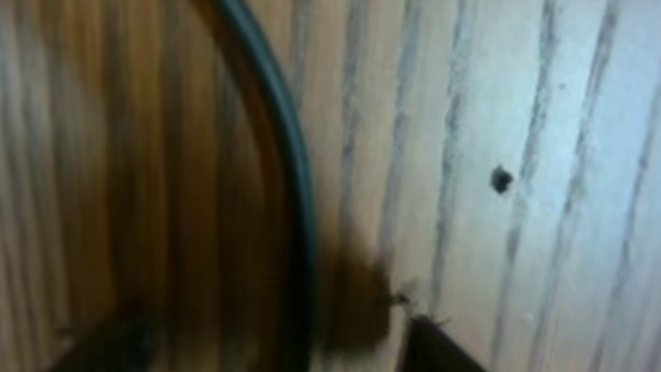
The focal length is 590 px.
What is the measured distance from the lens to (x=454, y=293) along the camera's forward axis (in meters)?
0.103

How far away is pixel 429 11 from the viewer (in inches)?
3.23

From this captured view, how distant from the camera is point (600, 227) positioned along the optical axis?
0.337 feet

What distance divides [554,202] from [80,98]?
7.5 centimetres

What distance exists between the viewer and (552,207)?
0.327 ft

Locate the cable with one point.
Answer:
(249, 42)

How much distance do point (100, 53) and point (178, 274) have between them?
37 millimetres

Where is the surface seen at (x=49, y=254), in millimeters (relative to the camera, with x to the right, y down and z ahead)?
(-43, 11, 87)

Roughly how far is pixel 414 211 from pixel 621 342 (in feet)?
0.165

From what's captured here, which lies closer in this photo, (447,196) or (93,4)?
(93,4)

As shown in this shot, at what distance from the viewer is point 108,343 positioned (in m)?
0.079

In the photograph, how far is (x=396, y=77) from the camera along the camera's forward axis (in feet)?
0.279

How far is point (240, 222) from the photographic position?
91mm

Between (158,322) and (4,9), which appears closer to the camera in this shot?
(4,9)

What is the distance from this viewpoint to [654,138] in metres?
0.097

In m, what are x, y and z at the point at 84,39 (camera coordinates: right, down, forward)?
(-0.033, -0.020, 0.075)

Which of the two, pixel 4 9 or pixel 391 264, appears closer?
pixel 4 9
